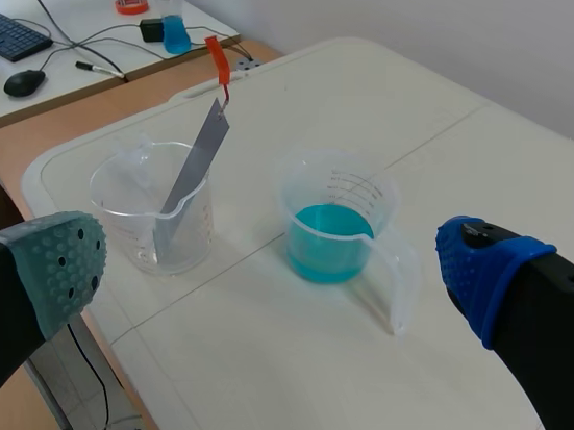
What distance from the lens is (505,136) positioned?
49.2 centimetres

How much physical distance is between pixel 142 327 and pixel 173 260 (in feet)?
0.193

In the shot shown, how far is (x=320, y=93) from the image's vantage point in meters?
0.558

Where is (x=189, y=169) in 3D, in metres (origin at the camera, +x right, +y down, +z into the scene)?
(-0.080, -0.037, 0.339)

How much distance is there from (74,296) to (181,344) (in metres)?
0.241

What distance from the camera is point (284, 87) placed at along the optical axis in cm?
56.5

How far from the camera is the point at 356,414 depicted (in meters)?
0.285

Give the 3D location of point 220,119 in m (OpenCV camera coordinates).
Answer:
(-0.050, -0.072, 0.310)

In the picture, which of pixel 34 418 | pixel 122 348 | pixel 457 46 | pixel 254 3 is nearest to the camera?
pixel 122 348

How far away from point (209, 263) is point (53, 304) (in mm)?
283

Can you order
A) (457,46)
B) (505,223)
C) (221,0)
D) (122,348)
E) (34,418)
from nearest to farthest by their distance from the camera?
(122,348), (505,223), (34,418), (457,46), (221,0)

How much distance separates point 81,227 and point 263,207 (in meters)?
0.321

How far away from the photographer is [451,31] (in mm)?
687

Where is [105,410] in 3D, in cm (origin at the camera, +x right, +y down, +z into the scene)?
(-51.8, 56.1, 117.3)

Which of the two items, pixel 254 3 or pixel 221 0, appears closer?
pixel 254 3

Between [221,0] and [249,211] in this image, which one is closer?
[249,211]

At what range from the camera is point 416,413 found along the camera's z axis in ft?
0.934

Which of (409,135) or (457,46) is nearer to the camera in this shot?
(409,135)

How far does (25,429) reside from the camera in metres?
0.484

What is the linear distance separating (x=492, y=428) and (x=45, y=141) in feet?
2.920

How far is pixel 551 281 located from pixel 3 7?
1557mm

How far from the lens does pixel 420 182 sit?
0.441 meters

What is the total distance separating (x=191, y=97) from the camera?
56.8 centimetres
